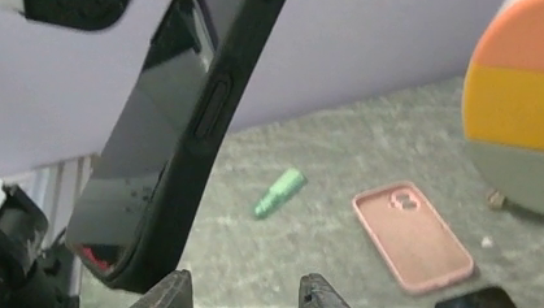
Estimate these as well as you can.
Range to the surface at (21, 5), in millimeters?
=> Somewhere near 352 millimeters.
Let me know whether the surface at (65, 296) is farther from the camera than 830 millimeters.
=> No
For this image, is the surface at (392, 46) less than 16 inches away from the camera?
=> No
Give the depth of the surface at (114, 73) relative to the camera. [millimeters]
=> Approximately 772 millimeters.
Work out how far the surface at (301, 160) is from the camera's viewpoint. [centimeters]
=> It's about 74.3 centimeters away.
